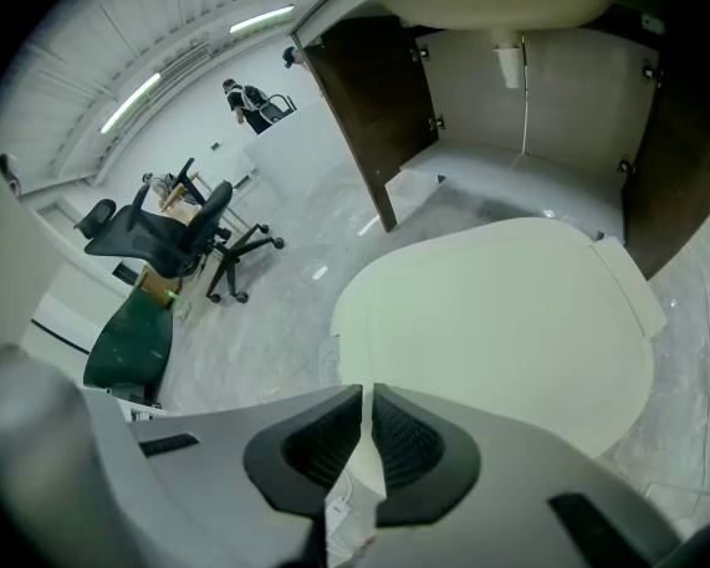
**Question:** Which one is closer to the lens, pixel column 254, row 285 or pixel column 311, row 180, in this image?
**Answer:** pixel column 254, row 285

**Question:** What's the distance from my viewpoint to pixel column 244, row 208, in inches?
**Answer:** 83.2

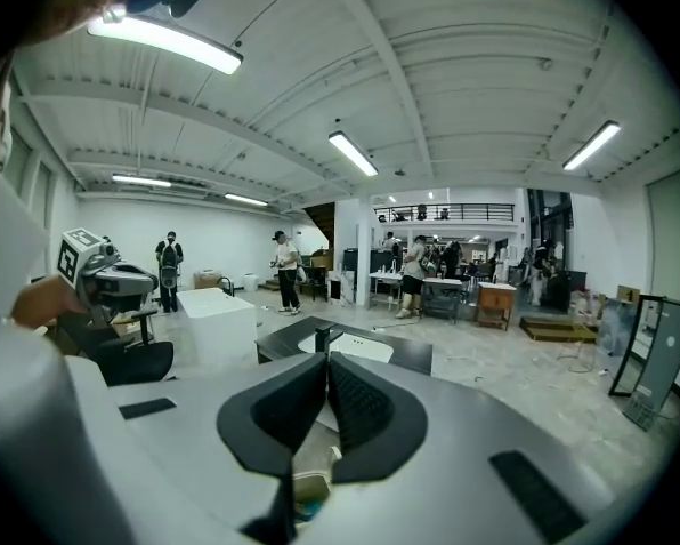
**Question:** What's the distance from my viewpoint to pixel column 281, row 178, in inches?
**Answer:** 130.7

